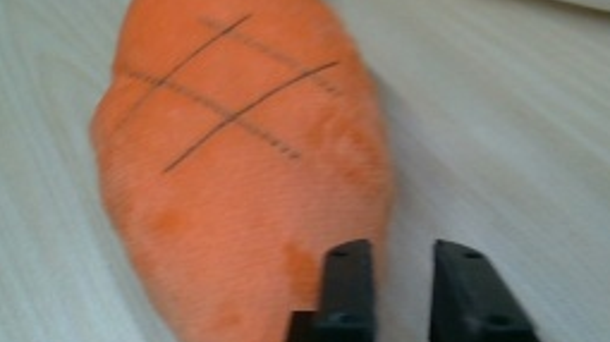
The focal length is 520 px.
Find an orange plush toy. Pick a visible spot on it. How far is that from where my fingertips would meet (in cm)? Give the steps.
Where the fingertips would meet: pixel (389, 274), depth: about 11.2 cm
Orange plush toy: pixel (238, 132), depth: about 11.7 cm
Ahead = object depth - fingertip depth = 11.7 - 11.2 = 0.5 cm
Right of the fingertips: about -3.4 cm
Down from the fingertips: about -3.2 cm
Distance = sqrt(ahead^2 + right^2 + down^2) = sqrt(0.5^2 + (-3.4)^2 + (-3.2)^2) = 4.7 cm
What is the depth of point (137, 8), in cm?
13.8
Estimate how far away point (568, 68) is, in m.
0.177
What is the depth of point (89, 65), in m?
0.200
